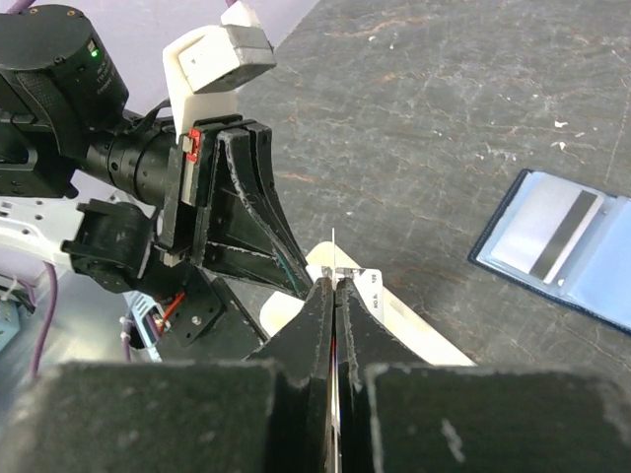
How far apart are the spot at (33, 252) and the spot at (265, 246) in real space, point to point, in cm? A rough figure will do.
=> Close to 30 cm.
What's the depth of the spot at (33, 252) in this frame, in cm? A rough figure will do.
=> About 45 cm.
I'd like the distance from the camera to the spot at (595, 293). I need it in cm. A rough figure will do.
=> Estimated at 30 cm.
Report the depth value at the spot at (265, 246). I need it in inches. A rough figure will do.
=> 11 in from the camera.
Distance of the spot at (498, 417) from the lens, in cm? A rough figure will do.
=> Somewhere near 3 cm.
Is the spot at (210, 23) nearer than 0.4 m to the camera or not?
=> No
